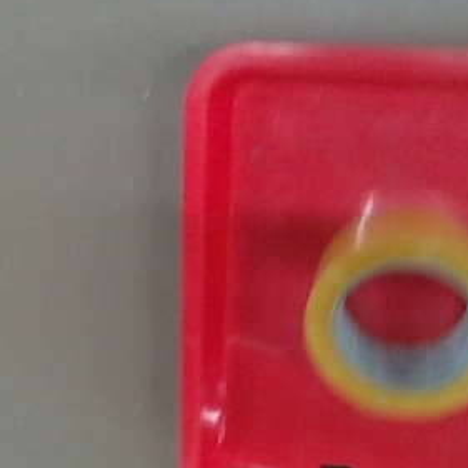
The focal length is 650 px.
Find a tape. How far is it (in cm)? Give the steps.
Pixel: (433, 377)
Endpoints: (409, 210), (409, 418)
Apparent size = 418 - 210 = 208 px
Actual size ~ 12.1 cm
Depth = focal length * actual size / apparent size = 650 * 12.1 / 208 = 37.8 cm
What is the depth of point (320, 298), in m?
0.364
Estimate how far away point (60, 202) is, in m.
0.450
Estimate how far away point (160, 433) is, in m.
0.497
